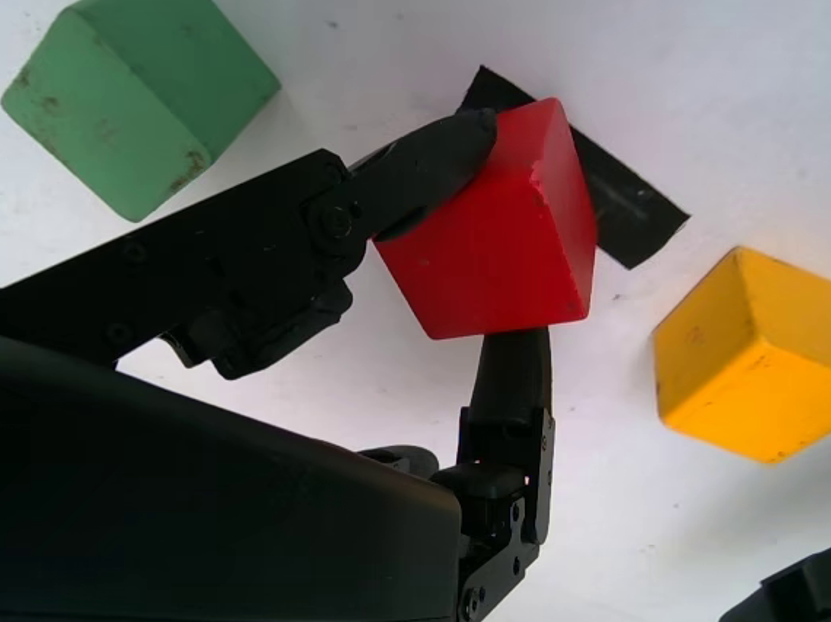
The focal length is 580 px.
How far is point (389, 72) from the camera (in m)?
0.178
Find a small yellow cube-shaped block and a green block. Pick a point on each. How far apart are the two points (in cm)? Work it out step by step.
Small yellow cube-shaped block: pixel (764, 350), depth ≈ 16.8 cm
Green block: pixel (136, 91), depth ≈ 14.7 cm
Offset across the image ≈ 18.8 cm
Depth offset = 16.8 − 14.7 = 2.1 cm
Straight-line distance = √(offset across the image² + depth offset²) = √(18.8² + 2.1²) = 18.9 cm
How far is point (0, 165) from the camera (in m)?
0.245
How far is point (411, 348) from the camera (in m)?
0.273
